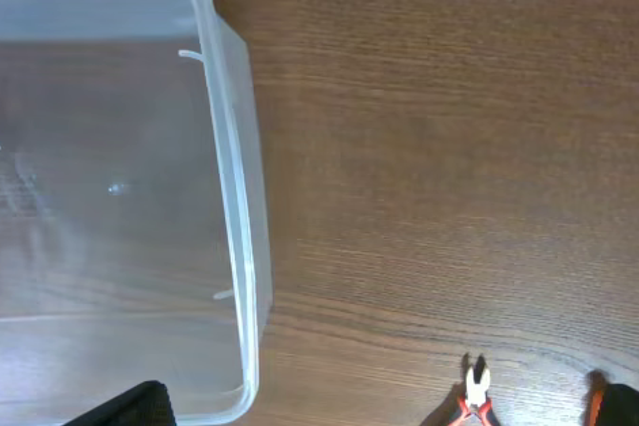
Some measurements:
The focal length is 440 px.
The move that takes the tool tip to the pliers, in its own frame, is 2.7 inches right, 6.7 inches down and 6.8 inches forward.
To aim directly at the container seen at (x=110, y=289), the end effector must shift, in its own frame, down.
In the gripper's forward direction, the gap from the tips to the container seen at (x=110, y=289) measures 8.7 inches.
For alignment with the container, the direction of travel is left.
